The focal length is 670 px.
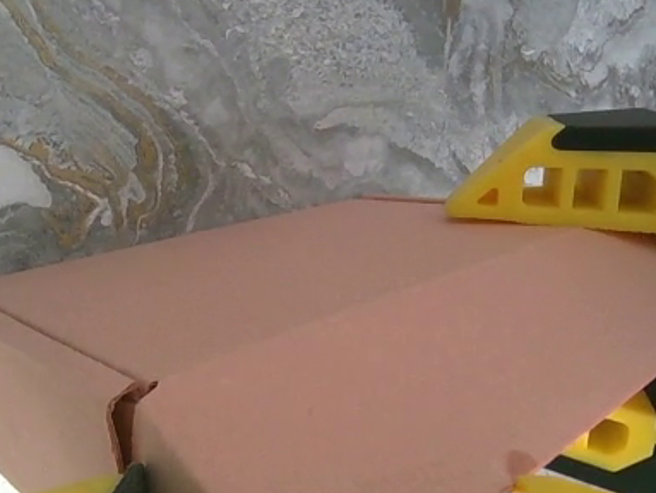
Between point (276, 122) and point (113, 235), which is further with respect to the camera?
point (276, 122)

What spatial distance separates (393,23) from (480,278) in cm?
15.9

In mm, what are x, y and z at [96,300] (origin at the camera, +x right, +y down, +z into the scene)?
(-49, 11, 142)

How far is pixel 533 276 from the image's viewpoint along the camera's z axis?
0.466 feet

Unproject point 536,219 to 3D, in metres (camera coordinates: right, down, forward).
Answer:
(0.055, -0.007, 0.179)

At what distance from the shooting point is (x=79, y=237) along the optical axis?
0.616 ft

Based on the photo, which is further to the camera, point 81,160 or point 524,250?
point 81,160

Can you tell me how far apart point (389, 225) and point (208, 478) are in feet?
0.413

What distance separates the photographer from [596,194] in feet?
0.570

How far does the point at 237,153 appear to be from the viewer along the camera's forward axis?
0.727ft

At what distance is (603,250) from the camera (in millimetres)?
162

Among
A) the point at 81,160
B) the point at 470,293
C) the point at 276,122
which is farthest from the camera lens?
the point at 276,122

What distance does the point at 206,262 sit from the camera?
0.169 meters

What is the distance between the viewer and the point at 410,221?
198 mm

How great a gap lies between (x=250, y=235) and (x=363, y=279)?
0.216 ft

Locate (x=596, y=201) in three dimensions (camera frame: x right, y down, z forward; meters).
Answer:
(0.069, -0.012, 0.174)

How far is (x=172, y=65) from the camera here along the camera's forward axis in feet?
0.666

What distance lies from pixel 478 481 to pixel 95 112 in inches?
5.90

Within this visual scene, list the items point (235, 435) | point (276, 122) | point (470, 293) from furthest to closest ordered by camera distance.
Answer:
1. point (276, 122)
2. point (470, 293)
3. point (235, 435)

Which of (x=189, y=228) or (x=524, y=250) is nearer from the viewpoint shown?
(x=524, y=250)

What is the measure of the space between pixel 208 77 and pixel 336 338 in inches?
4.97

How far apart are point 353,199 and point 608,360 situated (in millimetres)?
145

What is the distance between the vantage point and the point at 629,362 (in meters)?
0.115
